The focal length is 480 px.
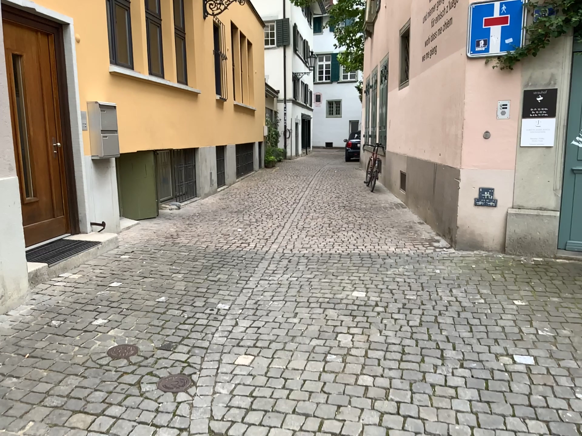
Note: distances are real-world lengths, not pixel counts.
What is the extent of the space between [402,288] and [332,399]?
1.90 metres

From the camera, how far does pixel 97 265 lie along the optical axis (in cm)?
481

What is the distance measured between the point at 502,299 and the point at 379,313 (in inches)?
40.6

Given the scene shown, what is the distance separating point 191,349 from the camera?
315cm

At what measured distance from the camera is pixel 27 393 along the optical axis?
2.56 meters

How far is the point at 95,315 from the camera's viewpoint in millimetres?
3615

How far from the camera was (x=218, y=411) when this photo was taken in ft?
8.13

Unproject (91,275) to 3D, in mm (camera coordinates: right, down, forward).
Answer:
(-1823, 529, 4523)

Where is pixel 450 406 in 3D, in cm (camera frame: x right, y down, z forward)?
(84, 96, 247)

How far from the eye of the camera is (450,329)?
3355mm

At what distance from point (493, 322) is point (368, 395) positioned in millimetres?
1351

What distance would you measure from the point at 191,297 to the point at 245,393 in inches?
63.0

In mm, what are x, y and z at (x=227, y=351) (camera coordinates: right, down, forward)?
(-379, 863, 3121)

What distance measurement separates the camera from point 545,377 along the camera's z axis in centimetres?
272

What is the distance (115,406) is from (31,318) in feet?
4.64

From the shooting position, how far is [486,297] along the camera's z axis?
3930 mm

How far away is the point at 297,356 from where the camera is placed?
9.97 ft
